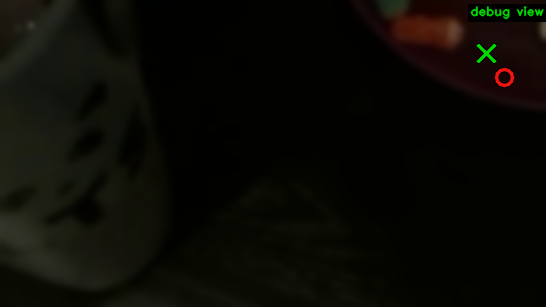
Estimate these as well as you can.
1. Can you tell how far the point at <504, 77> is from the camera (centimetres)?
31.3 cm
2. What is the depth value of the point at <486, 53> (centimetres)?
32.1 cm
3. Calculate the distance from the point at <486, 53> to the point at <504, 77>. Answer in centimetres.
1.5 cm
